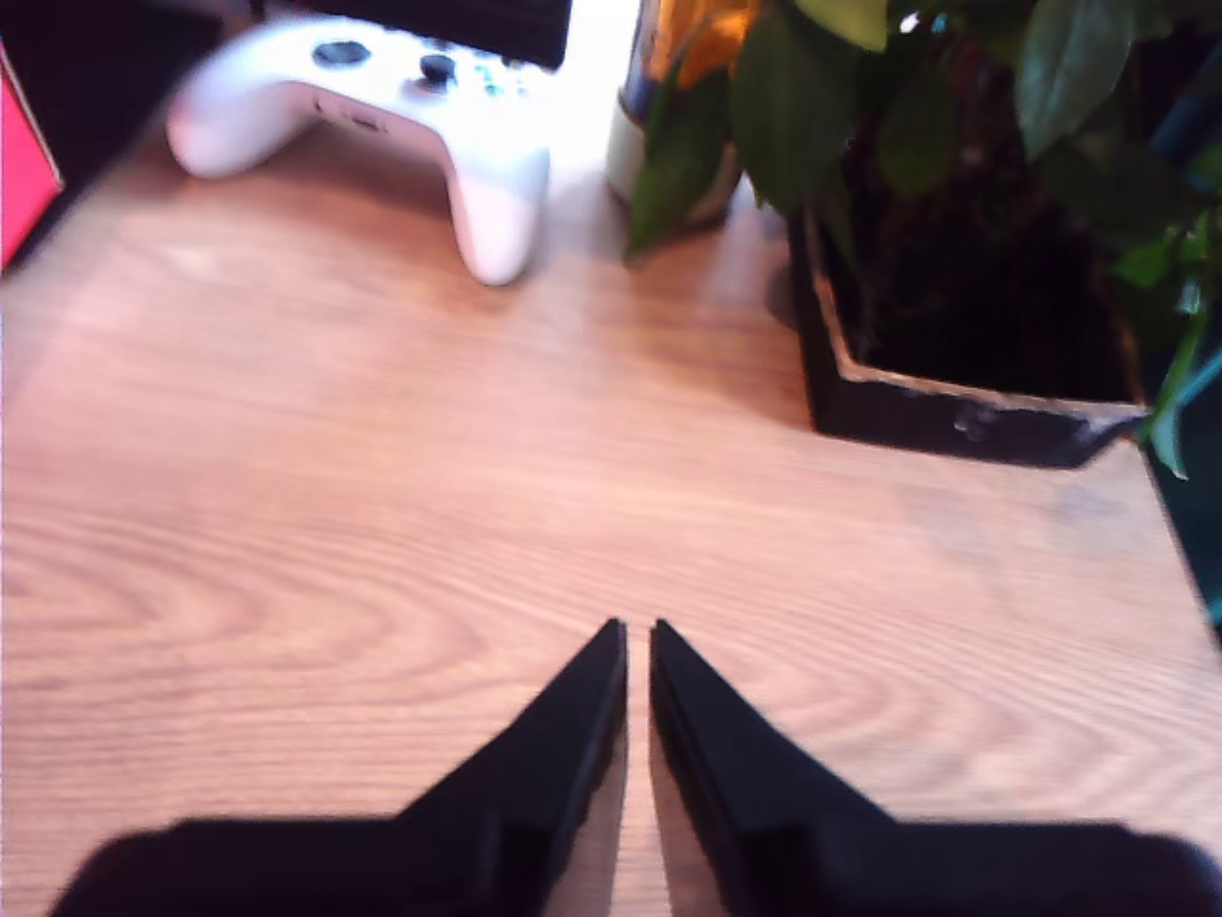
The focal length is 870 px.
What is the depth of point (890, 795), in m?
0.264
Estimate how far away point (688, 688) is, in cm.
10.5
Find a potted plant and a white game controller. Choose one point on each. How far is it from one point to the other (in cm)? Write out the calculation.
Potted plant: at (957, 287), depth ~ 38.2 cm
White game controller: at (382, 113), depth ~ 34.7 cm
Offset across the image ~ 25.0 cm
Depth offset = 38.2 - 34.7 = 3.5 cm
Total distance = sqrt(offset across the image**2 + depth offset**2) = sqrt(25.0**2 + 3.5**2) = 25.2 cm
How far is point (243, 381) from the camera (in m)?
0.315
